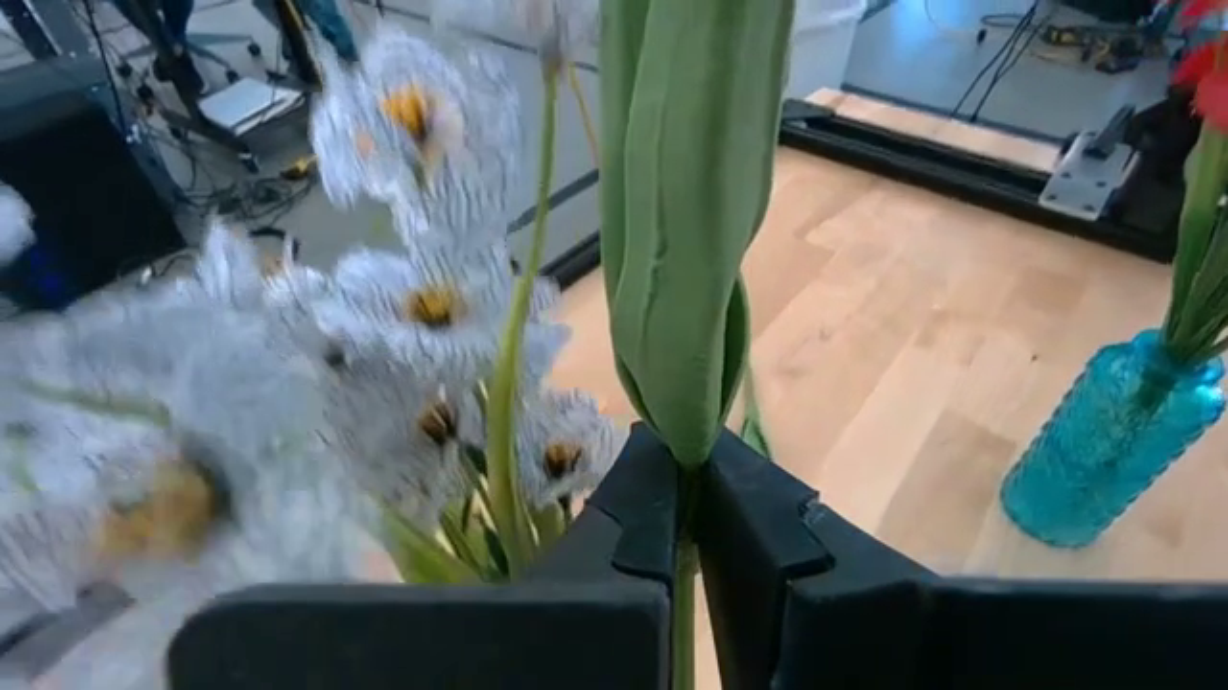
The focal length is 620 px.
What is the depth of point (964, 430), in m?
0.42
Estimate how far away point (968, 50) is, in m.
3.07
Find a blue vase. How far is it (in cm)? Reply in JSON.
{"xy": [1140, 405], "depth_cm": 28.9}
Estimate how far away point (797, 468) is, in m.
0.40
